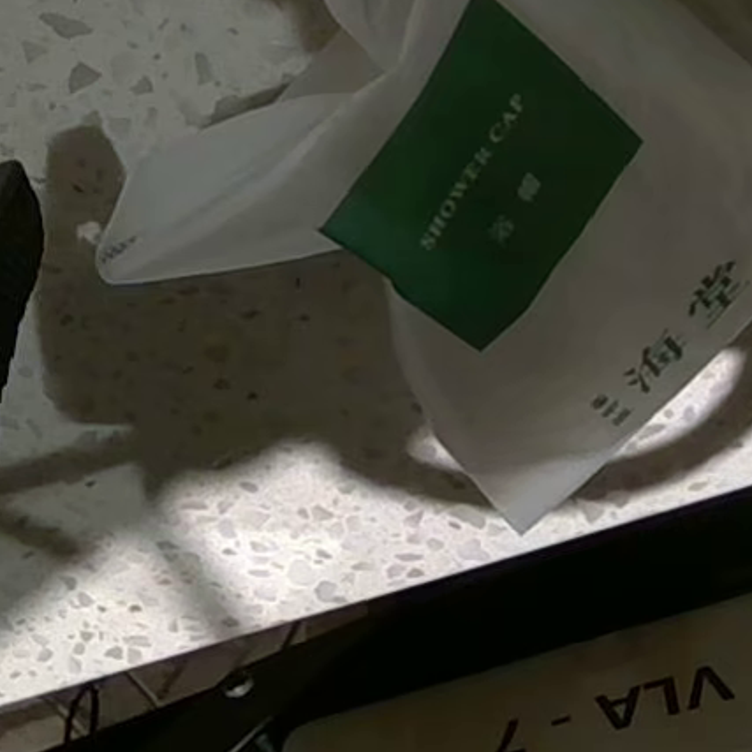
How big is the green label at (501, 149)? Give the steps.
Real size ≈ 2.9 cm
Edges: (400, 296), (563, 61)
Size in the image = √((563 − 400)² + (296 − 61)²) = 286 px
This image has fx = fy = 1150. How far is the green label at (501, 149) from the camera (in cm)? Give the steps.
Depth = focal length × real size ÷ size in the image = 1150 × 2.9 ÷ 286 = 11.7 cm
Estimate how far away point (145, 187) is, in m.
0.117
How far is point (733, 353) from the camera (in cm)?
16.9
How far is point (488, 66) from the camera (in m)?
0.111
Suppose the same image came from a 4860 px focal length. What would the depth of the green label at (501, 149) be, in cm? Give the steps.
Depth = focal length × real size ÷ size in the image = 4860 × 2.9 ÷ 286 = 49.3 cm
